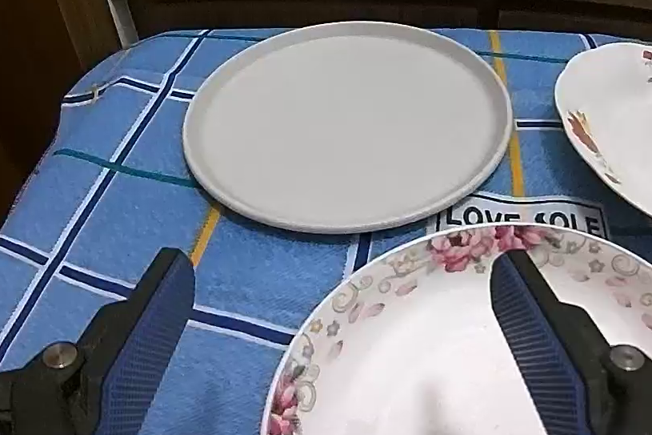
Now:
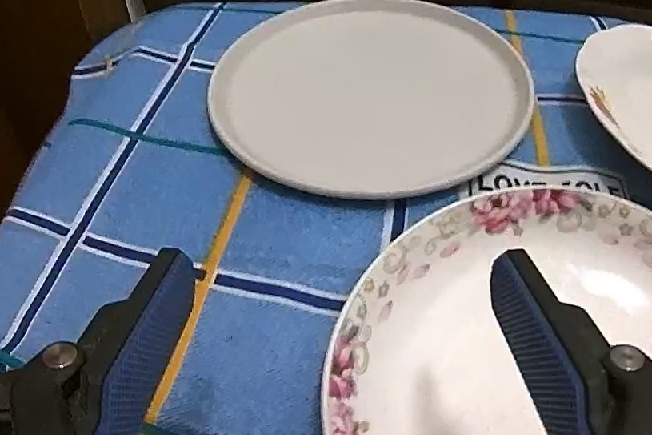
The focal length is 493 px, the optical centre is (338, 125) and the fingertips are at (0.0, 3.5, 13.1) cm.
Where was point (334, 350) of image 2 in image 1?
[275, 389]
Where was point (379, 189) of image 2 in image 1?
[345, 223]
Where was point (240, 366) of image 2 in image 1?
[195, 397]
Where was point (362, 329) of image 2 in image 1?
[308, 368]
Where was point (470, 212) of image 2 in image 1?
[427, 251]
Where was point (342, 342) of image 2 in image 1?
[286, 382]
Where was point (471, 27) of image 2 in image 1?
[451, 49]
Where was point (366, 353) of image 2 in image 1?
[313, 391]
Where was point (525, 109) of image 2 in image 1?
[501, 135]
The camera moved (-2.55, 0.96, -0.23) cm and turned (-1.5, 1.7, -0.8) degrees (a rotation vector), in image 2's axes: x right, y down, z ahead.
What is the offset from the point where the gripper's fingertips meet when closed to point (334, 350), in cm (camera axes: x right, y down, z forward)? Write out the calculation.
Same point in image 1: (275, 389)
Lens distortion: too large to triangulate
Estimated depth ≈ 15.1 cm
Right of the camera ≈ -0.2 cm
Down from the camera ≈ 7.4 cm
Offset = (right, down, depth) − fingertips = (-0.2, 7.4, 15.1) − (0.0, 3.5, 13.1) = (-0.2, 3.9, 2.0) cm
Would closing now pinch that exact spot? no
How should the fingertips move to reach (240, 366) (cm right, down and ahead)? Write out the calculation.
Same point in image 1: (195, 397)
Lens distortion: too large to triangulate
Estimated depth ≈ 17.6 cm
Right of the camera ≈ -3.9 cm
Down from the camera ≈ 9.5 cm
Offset = (right, down, depth) − fingertips = (-3.9, 9.5, 17.6) − (0.0, 3.5, 13.1) = (-3.9, 6.0, 4.5) cm
Would closing now pinch that exact spot? no
